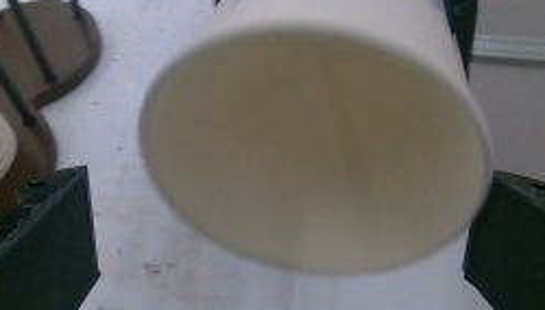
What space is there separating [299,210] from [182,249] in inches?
5.55

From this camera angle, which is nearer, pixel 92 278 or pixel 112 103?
pixel 92 278

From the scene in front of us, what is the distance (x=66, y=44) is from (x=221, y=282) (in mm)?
205

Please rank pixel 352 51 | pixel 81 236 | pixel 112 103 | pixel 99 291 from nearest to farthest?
pixel 352 51 < pixel 81 236 < pixel 99 291 < pixel 112 103

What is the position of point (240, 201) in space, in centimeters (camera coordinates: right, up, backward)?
(-0.7, -1.1, -10.7)

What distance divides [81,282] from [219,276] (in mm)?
138

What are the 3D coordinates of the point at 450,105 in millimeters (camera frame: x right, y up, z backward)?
(27, 7, -74)

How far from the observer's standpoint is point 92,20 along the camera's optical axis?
0.339m

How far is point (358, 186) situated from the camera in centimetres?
10.5

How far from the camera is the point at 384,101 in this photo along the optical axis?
0.253 ft

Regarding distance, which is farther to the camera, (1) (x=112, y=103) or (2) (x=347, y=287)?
(1) (x=112, y=103)

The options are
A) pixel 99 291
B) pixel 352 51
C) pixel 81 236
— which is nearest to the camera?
pixel 352 51

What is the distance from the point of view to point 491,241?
3.73 inches

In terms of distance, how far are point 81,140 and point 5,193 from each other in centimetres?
5.5

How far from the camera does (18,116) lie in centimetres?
27.8

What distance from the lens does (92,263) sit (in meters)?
0.099

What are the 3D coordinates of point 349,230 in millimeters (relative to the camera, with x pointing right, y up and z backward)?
(17, -17, -108)

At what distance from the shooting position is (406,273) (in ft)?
0.742

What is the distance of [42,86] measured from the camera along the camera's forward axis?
295mm

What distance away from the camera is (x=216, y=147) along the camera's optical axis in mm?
101

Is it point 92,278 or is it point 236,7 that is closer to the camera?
point 236,7
